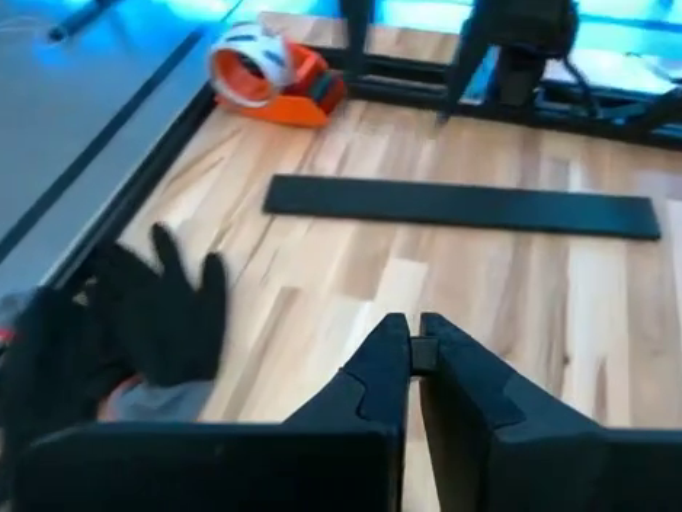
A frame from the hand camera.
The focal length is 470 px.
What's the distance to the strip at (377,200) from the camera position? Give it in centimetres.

49.5 centimetres

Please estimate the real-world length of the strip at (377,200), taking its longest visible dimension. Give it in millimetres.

402 millimetres

